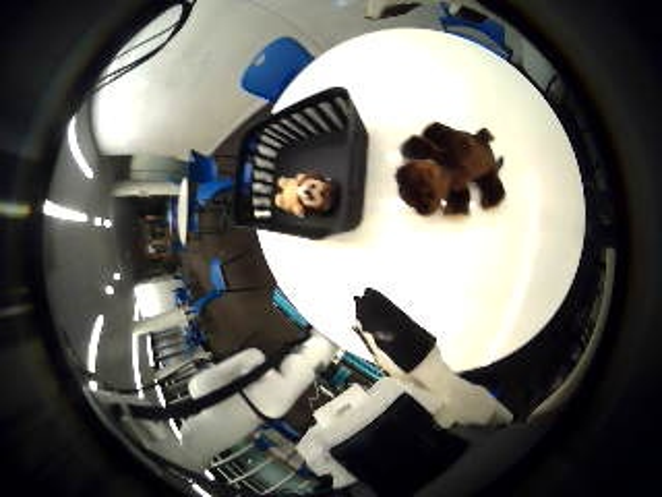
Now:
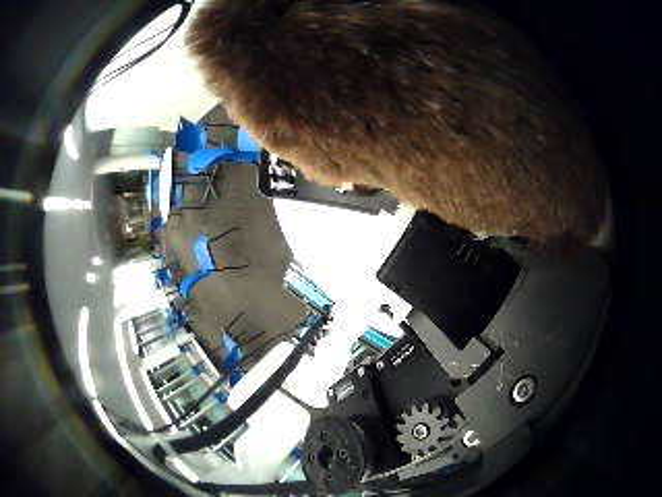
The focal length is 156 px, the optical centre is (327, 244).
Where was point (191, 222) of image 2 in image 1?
[209, 246]
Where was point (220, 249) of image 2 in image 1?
[235, 271]
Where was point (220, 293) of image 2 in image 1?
[234, 313]
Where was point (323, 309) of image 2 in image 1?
[307, 328]
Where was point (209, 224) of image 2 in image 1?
[225, 249]
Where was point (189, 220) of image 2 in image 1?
[207, 244]
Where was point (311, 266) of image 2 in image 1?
[287, 287]
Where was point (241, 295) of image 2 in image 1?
[254, 315]
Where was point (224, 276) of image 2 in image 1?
[237, 297]
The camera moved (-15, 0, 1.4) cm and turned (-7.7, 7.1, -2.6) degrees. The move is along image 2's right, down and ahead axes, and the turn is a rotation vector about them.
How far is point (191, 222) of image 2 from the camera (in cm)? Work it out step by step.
In image 1: (209, 246)
Lens distortion: too large to triangulate
Depth by eye ≈ 268.7 cm
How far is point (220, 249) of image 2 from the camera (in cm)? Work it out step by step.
In image 1: (235, 271)
Lens distortion: too large to triangulate
Depth by eye ≈ 223.5 cm
